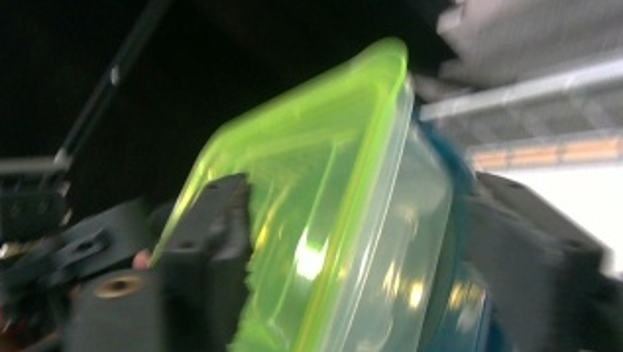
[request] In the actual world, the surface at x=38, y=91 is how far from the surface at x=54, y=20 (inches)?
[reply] 6.7 in
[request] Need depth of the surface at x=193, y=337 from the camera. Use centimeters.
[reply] 7.8 cm
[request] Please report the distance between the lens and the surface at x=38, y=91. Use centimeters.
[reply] 101.8 cm
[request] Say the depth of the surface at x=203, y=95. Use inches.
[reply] 49.0 in
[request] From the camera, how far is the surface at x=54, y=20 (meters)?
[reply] 1.020 m
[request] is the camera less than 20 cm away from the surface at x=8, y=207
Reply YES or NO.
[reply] NO
